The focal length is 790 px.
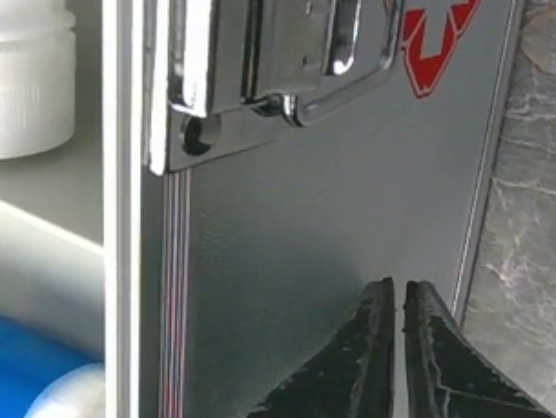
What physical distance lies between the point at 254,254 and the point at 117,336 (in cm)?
2.2

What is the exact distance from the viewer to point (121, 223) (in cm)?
9.2

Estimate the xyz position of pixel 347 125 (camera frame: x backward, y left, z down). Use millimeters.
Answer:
(-123, -11, -13)

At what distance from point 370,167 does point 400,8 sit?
2.8 centimetres

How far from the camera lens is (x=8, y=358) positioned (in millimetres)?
155

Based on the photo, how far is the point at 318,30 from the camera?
9.9 centimetres

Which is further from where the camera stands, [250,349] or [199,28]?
[250,349]

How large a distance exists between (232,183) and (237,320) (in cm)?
2.1

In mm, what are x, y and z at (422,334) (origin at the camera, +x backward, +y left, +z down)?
(-110, -21, 18)

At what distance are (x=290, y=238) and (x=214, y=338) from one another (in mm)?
19

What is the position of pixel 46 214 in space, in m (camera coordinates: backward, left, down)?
(-0.112, 0.030, 0.001)

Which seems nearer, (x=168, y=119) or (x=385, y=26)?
(x=168, y=119)

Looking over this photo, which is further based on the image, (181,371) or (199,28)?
(181,371)

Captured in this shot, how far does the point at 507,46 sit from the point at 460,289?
0.203 feet

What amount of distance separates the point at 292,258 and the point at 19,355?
6.4 centimetres

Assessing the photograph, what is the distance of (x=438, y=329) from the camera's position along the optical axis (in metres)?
0.112

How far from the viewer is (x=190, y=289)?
0.101 metres

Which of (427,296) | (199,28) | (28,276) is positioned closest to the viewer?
(199,28)

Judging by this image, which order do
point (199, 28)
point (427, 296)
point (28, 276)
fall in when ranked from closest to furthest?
point (199, 28) < point (427, 296) < point (28, 276)

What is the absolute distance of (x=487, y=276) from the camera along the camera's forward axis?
0.653 ft

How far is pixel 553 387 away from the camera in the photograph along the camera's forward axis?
0.197 meters

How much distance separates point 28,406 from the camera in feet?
0.479

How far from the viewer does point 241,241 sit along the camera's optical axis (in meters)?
0.108
